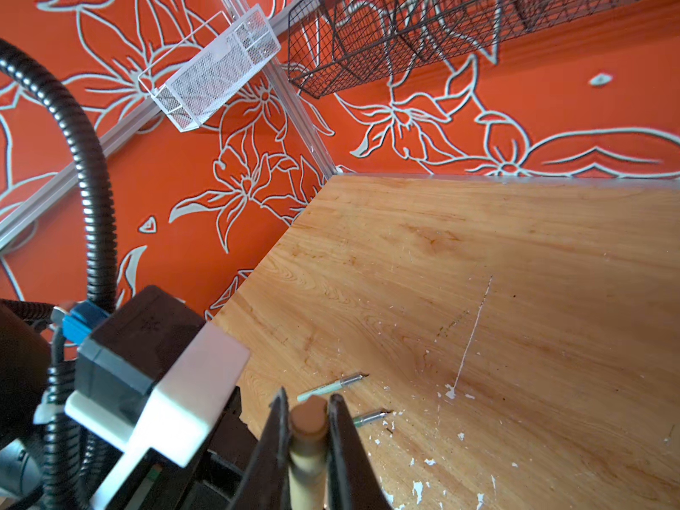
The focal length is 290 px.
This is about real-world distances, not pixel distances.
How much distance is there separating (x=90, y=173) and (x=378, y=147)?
70.4cm

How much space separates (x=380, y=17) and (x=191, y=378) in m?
0.585

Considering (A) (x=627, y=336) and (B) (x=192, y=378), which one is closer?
(B) (x=192, y=378)

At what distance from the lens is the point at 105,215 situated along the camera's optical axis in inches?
3.93

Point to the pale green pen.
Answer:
[325,389]

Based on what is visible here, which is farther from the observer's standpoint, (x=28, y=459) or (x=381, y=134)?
(x=381, y=134)

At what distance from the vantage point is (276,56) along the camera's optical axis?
2.300 ft

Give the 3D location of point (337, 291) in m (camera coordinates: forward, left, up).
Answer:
(0.574, 0.009, -0.067)

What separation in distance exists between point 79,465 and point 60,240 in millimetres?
632

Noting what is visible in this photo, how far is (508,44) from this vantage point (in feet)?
1.410

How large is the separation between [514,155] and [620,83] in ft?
0.518

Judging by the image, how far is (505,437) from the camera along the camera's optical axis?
1.077 feet

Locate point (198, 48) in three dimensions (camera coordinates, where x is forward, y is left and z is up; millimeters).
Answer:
(615, 329, 447)

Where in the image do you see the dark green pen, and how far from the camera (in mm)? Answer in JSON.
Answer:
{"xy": [369, 417], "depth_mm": 393}

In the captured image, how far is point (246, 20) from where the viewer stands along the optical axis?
0.541 m

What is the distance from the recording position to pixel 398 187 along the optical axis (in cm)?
69.3

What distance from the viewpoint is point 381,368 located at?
0.436m

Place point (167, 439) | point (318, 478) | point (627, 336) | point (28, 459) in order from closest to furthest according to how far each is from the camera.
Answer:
point (318, 478) < point (167, 439) < point (28, 459) < point (627, 336)

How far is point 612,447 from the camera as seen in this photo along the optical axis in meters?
0.294
